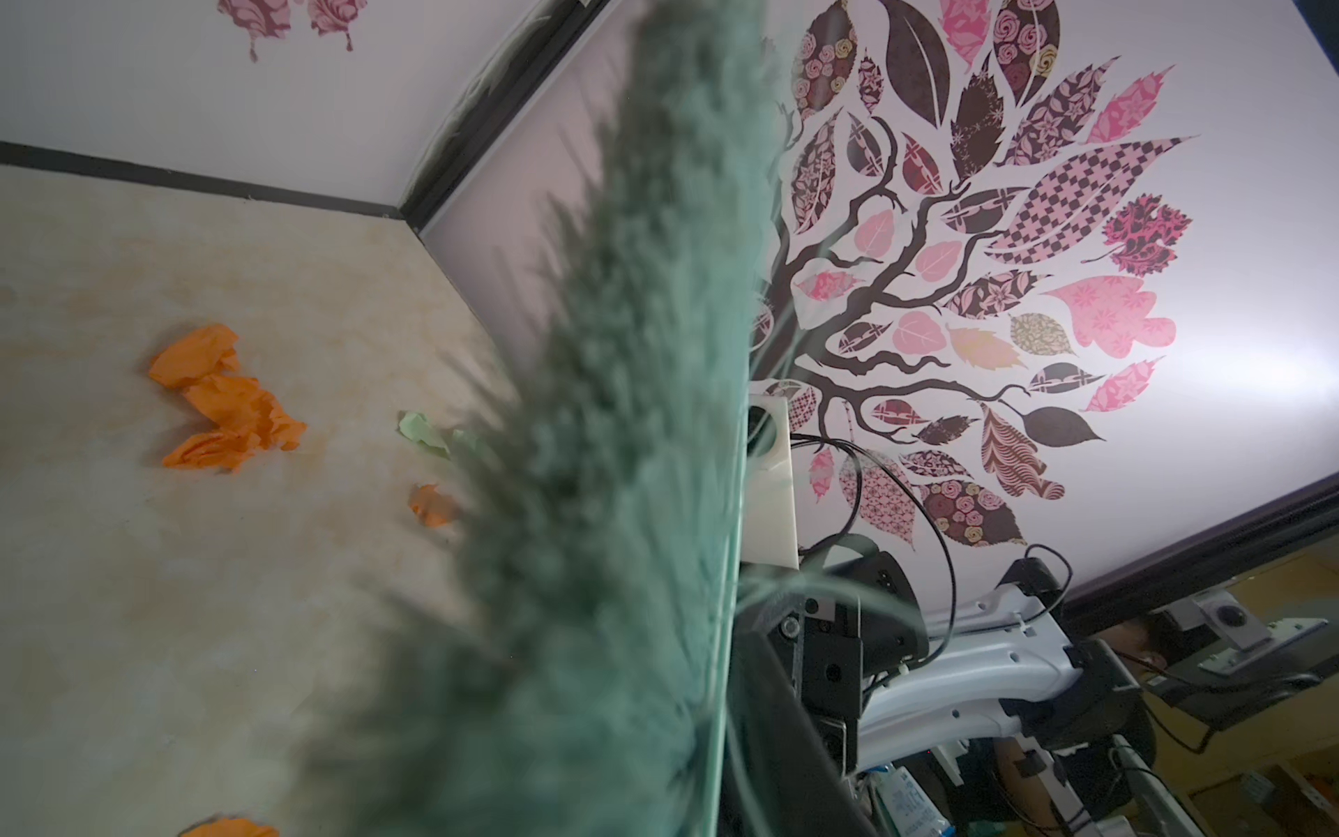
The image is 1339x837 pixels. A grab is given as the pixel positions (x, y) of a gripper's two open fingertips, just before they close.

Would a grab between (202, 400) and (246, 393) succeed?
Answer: No

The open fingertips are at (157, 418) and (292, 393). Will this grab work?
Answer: Yes

